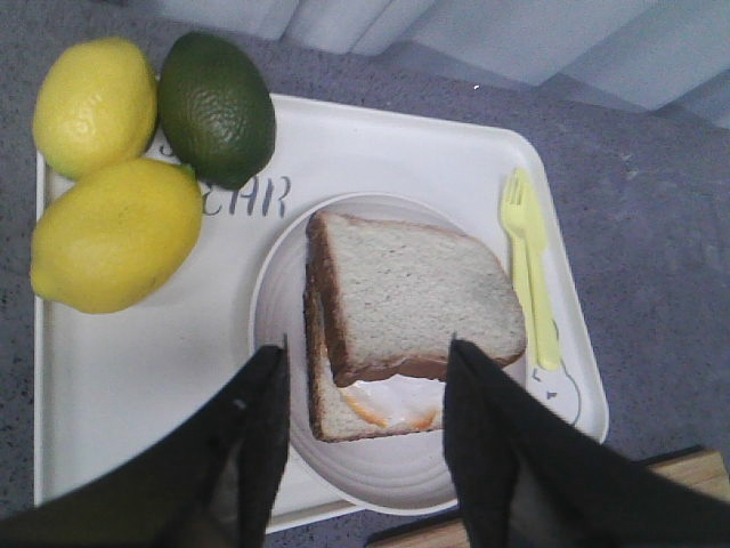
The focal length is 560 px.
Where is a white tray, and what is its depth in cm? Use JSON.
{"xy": [122, 376], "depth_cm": 28.7}
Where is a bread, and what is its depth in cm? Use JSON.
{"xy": [394, 285], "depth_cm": 32.6}
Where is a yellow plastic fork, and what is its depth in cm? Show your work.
Position in the image: (520, 214)
Edge pixels: (513, 174), (551, 369)
Apparent size = sqrt((551 - 513)^2 + (369 - 174)^2) = 199 px
Physical size ≈ 16.3 cm
Distance = focal length * physical size / apparent size = 560 * 16.3 / 199 = 45.9 cm
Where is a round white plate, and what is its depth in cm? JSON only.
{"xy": [396, 474], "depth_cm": 33.8}
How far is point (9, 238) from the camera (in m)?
0.284
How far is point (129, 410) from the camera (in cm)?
28.4
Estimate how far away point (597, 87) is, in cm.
58.7
